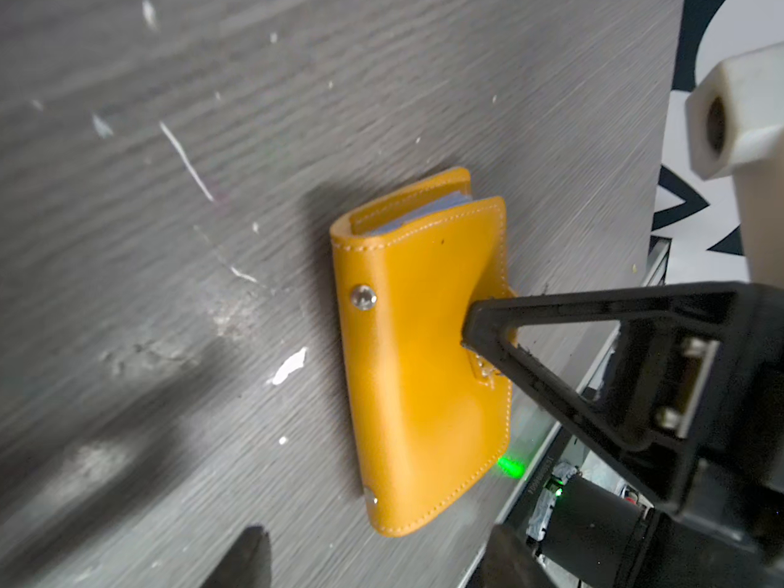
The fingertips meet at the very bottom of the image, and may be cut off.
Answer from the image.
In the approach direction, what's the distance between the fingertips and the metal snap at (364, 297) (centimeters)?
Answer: 4.1cm.
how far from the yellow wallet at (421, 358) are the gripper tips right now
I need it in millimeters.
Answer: 56mm.
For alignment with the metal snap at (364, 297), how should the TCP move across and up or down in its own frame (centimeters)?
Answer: Left: 0.1cm / up: 4.2cm.
